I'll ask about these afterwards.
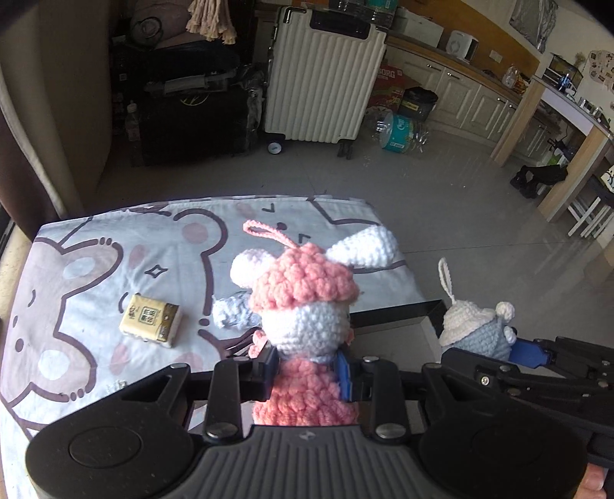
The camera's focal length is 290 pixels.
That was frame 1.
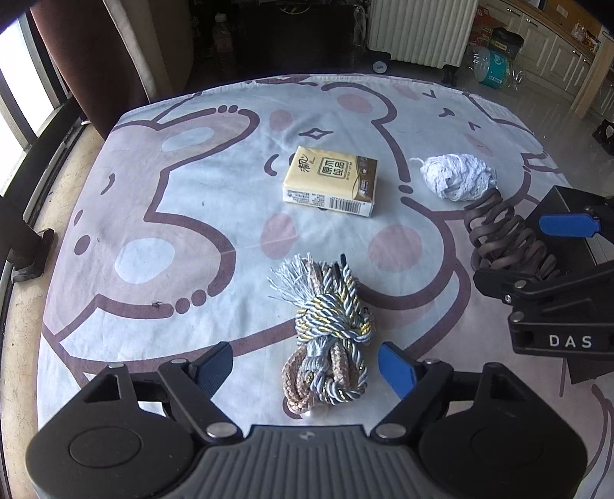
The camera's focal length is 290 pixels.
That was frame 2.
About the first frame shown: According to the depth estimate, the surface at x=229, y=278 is 16.2 in from the camera.
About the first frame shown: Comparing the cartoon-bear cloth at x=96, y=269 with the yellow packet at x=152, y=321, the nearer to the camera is the yellow packet.
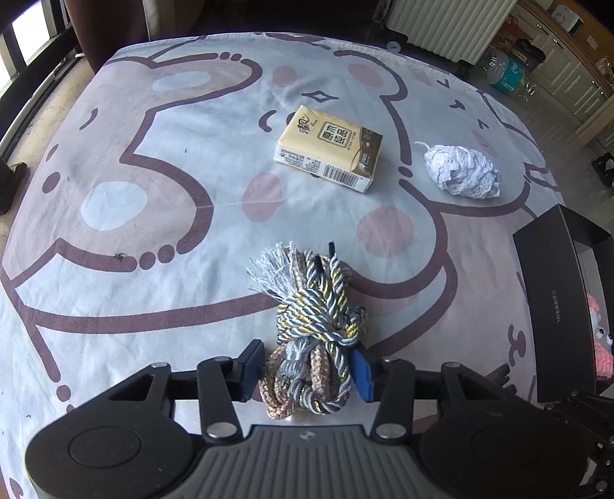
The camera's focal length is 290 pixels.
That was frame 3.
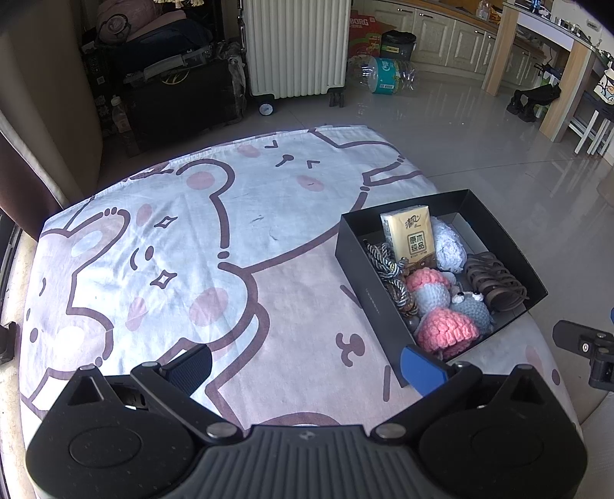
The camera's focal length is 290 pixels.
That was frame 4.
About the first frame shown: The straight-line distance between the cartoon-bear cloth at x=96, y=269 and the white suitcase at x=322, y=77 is 32.6 in.
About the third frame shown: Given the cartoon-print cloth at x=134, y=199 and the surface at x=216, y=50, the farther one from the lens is the surface at x=216, y=50.
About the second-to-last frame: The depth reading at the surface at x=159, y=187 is 7.4 in.
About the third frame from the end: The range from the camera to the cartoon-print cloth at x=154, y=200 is 9.8 in.
